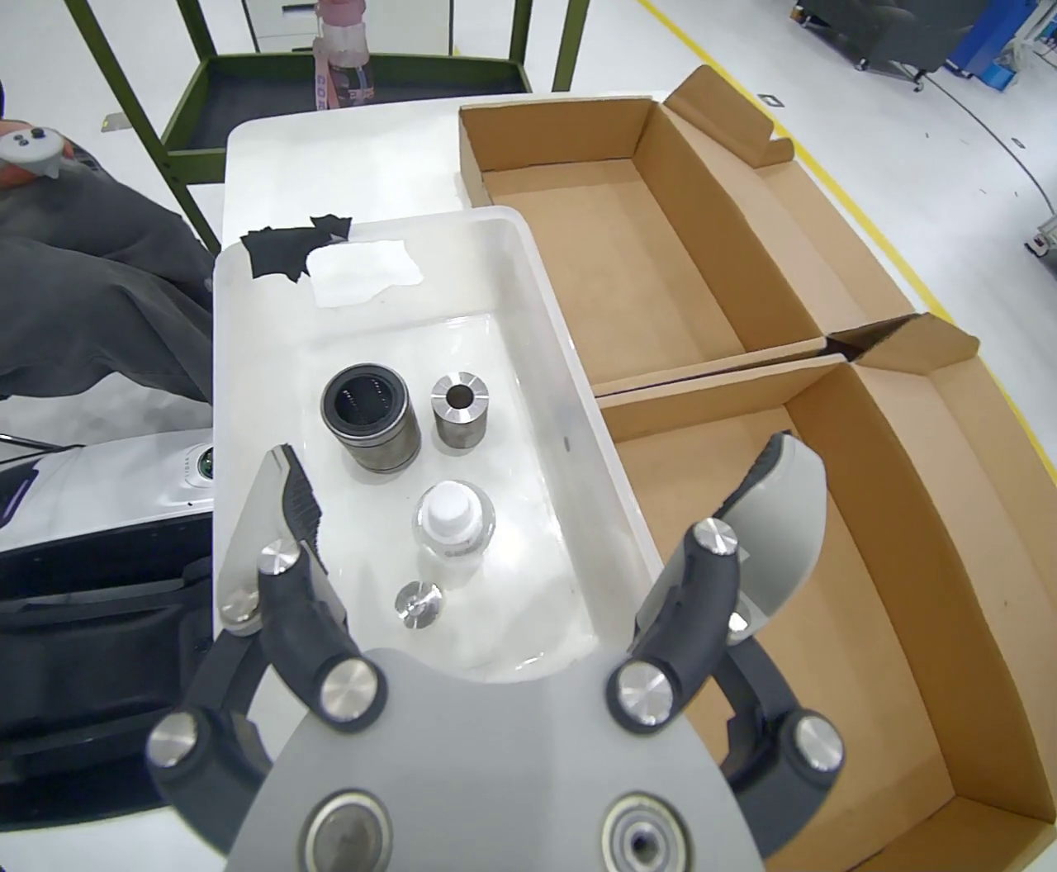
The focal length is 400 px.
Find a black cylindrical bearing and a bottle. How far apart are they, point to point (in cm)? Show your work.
Black cylindrical bearing: pixel (365, 395), depth ~ 26.0 cm
Bottle: pixel (343, 31), depth ~ 61.6 cm
Offset in the image plane ~ 65.8 cm
Depth offset = 61.6 - 26.0 = 35.6 cm
Total distance = sqrt(offset in the image plane**2 + depth offset**2) = sqrt(65.8**2 + 35.6**2) = 74.8 cm
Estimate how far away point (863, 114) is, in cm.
197.6
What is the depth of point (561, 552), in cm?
27.8
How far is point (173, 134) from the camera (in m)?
0.614
